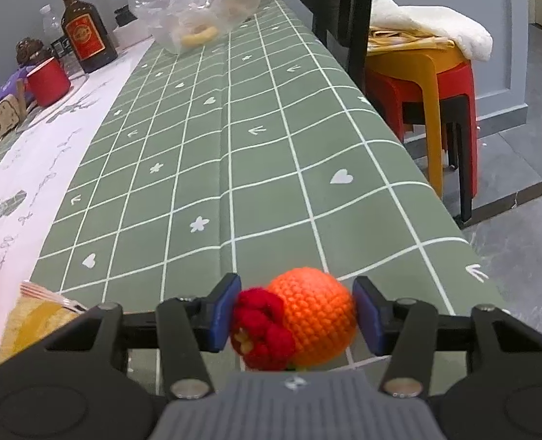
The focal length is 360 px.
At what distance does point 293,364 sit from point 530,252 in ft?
3.428

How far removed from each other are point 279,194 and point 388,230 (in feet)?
0.261

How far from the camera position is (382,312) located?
0.096 meters

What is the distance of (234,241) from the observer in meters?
0.220

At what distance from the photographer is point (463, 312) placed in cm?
14.0

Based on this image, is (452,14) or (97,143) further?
(452,14)

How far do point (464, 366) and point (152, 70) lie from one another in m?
0.600

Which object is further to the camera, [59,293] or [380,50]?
[380,50]

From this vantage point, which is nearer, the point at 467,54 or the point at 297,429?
the point at 297,429

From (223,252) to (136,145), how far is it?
0.208 m

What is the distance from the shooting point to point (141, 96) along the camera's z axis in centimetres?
47.1

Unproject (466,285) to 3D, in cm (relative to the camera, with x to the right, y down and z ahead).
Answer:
(8.9, 3.2, 14.9)

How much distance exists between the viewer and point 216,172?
0.908 ft

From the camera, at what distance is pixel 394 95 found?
0.768 meters

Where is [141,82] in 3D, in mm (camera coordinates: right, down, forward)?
(-208, -213, 522)

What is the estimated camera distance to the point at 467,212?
98.2 centimetres

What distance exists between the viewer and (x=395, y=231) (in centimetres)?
18.4

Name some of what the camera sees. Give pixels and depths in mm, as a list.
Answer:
- red flower (263, 332): 113 mm
- black chair (337, 2): 418 mm
